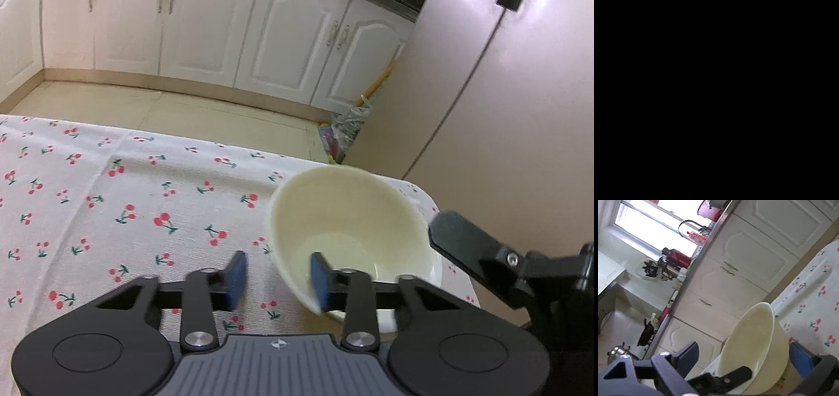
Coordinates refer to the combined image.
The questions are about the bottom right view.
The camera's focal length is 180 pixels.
Which is closer: the cream bowl near (758, 341), the spot at (622, 316)? the cream bowl near (758, 341)
Of the spot at (610, 299) and the spot at (765, 205), which sits deeper in the scene? the spot at (610, 299)
distance from camera to the spot at (712, 219) in metres? 1.5 metres
What's the distance between the spot at (686, 267) and the spot at (640, 333) in metres? 0.9 metres
Let me check the distance from the spot at (681, 277) to the cream bowl near (758, 341). Measure in metres. 1.6 metres
What's the depth of the spot at (640, 333) in this frame in metres? 1.9 metres
Find the depth of the spot at (686, 267). Measure in metres. 1.8 metres
Between the spot at (765, 205) and the spot at (622, 316), how far is it in metres? 1.8 metres
